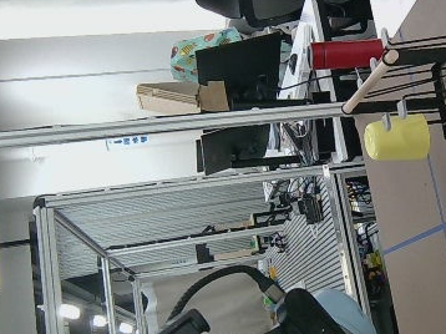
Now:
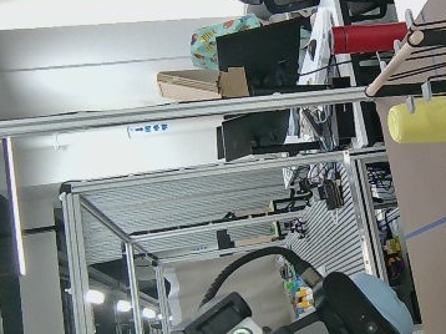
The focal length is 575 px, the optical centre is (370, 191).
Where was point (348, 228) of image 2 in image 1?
[327, 243]
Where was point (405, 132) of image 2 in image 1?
[381, 150]
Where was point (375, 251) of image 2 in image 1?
[354, 265]
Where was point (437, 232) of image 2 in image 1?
[415, 248]
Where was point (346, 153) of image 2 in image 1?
[326, 168]
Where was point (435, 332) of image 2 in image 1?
out of view
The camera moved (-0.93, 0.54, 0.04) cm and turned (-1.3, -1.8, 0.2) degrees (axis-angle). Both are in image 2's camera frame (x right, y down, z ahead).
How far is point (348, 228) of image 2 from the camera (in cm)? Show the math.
In image 1: (327, 243)
Lens distortion: small
Without the rotation = (327, 243) rotated by (1.3, 1.8, -0.2) degrees = (345, 230)
Parallax in x = 345 − 348 = -3 px, too small to triangulate
Depth ≈ 221.1 cm
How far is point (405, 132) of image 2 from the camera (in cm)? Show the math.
In image 1: (381, 150)
Lens distortion: small
Without the rotation = (381, 150) rotated by (1.3, 1.8, -0.2) degrees = (399, 137)
Parallax in x = 399 − 405 = -6 px, too small to triangulate
Depth ≈ 85.5 cm
